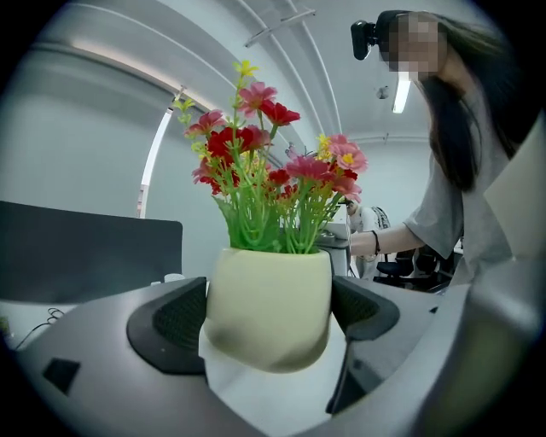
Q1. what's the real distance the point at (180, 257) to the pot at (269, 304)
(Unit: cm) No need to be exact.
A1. 44 cm

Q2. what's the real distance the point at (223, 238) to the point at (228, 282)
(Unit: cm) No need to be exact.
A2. 87 cm

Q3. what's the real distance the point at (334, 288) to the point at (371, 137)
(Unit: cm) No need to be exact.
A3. 299 cm

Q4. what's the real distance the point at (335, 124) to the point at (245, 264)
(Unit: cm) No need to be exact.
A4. 146 cm

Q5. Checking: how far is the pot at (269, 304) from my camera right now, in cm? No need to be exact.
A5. 6 cm

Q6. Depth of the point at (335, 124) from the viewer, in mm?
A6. 1006 mm

